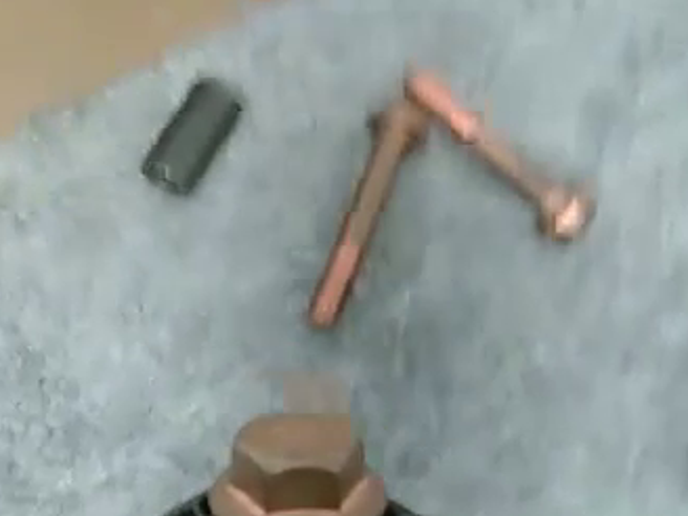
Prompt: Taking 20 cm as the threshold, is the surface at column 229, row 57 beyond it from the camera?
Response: Yes

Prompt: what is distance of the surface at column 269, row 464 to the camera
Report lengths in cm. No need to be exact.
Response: About 11 cm

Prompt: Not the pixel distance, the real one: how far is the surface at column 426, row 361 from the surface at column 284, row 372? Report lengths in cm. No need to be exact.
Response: About 4 cm

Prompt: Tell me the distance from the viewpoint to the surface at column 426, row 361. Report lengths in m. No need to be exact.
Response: About 0.29 m

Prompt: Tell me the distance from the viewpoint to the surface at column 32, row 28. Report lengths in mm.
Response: About 272 mm

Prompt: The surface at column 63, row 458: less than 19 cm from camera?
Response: No

